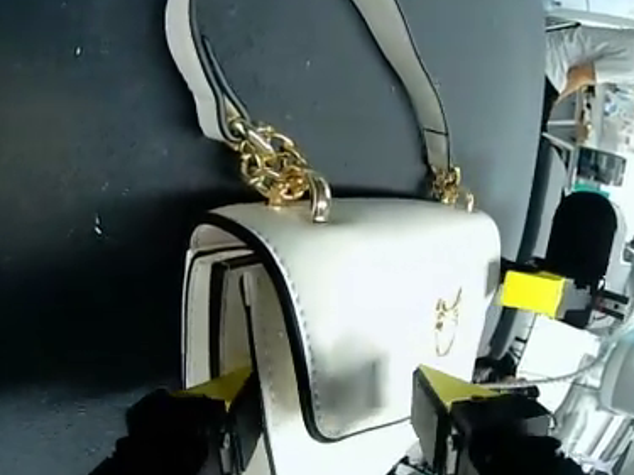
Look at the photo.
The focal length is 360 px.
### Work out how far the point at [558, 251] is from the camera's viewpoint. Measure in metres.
About 0.264 m.

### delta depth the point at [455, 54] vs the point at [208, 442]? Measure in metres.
About 0.155 m further away.

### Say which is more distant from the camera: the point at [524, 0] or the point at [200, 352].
My answer is the point at [524, 0].

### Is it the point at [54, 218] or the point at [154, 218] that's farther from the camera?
The point at [154, 218], it's more distant.

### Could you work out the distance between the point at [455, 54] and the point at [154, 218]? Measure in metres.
About 0.230 m, straight-line.

